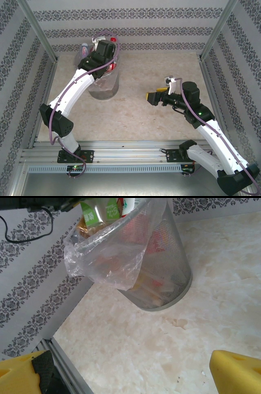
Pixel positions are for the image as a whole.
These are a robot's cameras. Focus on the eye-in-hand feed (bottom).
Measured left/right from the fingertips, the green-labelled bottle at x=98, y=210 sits 61 millimeters left.
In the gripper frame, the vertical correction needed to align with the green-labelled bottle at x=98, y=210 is 90 millimeters up.
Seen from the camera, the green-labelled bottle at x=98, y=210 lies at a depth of 305 millimeters.
